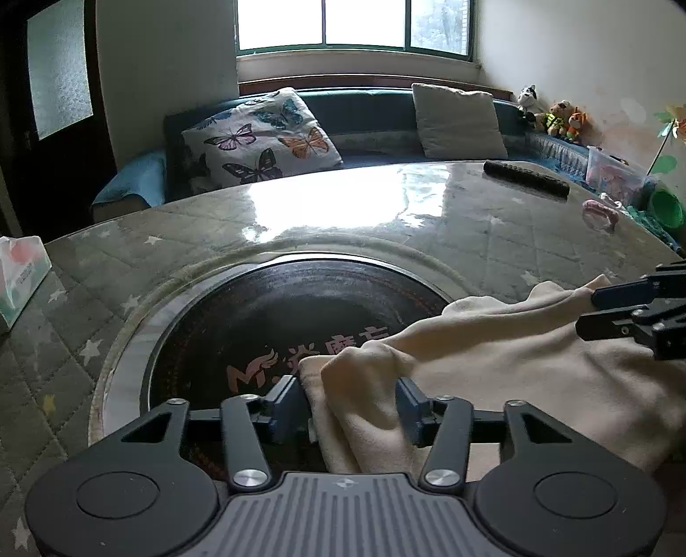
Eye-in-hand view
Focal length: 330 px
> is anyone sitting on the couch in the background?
No, it's unoccupied
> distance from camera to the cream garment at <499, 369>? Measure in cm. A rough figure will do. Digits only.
17
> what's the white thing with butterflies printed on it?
A throw pillow
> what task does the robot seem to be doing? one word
Folding
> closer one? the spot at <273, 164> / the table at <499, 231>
table at <499, 231>
